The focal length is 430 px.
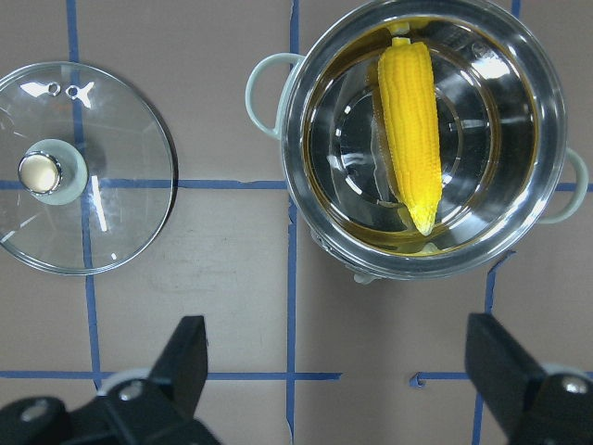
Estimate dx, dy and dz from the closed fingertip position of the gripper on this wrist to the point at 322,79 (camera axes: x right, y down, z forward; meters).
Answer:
(0.004, -0.156, 0.199)

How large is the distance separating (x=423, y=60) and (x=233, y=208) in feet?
0.836

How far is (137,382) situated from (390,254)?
294mm

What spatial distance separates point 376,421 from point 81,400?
37.1 centimetres

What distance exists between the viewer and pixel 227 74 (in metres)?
0.475

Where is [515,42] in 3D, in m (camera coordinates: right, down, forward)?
(0.170, -0.144, 0.347)

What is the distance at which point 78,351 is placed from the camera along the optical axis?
52.5 centimetres

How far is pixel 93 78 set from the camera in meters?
0.473

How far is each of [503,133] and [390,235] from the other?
14.2cm

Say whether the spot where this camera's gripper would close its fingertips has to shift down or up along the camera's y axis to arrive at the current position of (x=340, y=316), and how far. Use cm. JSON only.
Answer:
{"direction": "down", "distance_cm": 7.7}

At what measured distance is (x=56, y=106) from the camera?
18.81 inches

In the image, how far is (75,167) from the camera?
1.516 ft

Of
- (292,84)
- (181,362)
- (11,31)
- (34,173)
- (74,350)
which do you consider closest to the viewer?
(181,362)

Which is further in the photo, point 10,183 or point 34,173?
point 10,183

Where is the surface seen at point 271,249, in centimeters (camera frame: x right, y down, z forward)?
(-3.8, 3.4, 51.0)

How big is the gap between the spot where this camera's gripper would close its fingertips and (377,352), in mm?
403

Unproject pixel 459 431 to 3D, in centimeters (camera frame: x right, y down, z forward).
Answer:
(20.0, 27.1, 55.7)

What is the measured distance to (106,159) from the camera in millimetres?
489

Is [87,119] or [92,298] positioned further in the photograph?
[92,298]

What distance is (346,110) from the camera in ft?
1.479

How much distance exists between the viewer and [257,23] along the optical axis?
46.6 cm

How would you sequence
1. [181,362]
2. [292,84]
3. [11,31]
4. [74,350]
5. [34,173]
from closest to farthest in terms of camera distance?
[181,362] < [292,84] < [34,173] < [11,31] < [74,350]

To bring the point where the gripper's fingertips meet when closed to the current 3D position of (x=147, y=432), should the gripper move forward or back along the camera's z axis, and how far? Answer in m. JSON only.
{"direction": "back", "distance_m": 0.078}

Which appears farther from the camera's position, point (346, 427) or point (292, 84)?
point (346, 427)

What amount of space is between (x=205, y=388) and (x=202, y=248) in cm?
17.8

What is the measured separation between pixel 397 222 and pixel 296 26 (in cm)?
23.7

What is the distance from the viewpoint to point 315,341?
20.86 inches
